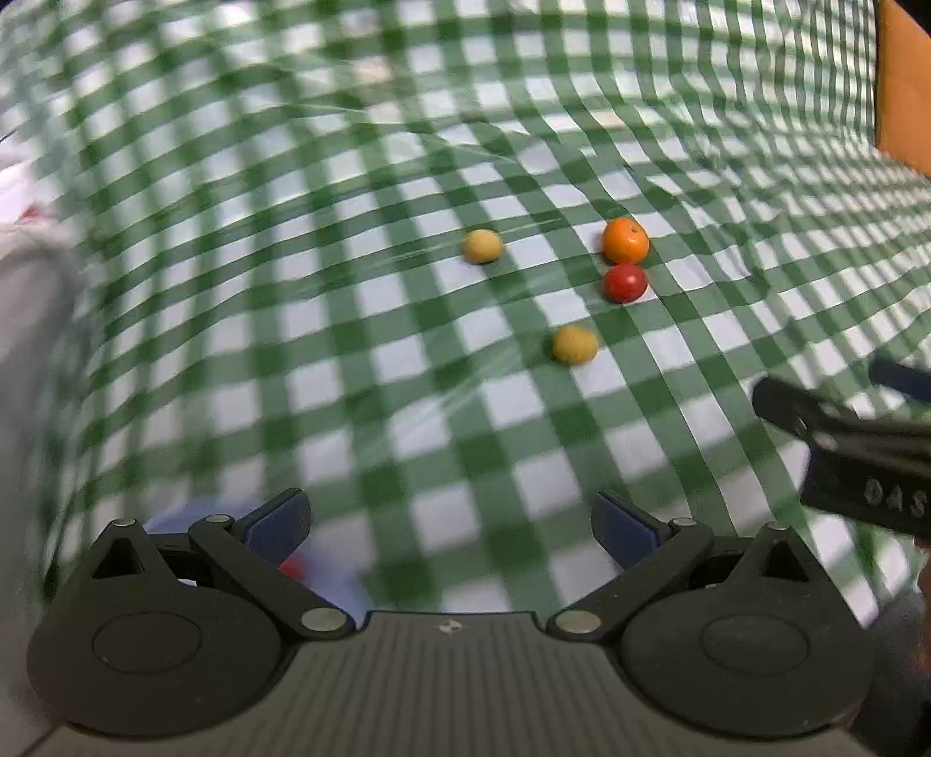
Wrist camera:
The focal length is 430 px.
[INFO] camera proximity the green checked cloth vs the red fruit located at (625,282): red fruit
[INFO] camera-to-tan round fruit located at (574,343) distance (millimetres): 267
[INFO] the tan round fruit located at (574,343) est. width (millimetres): 30
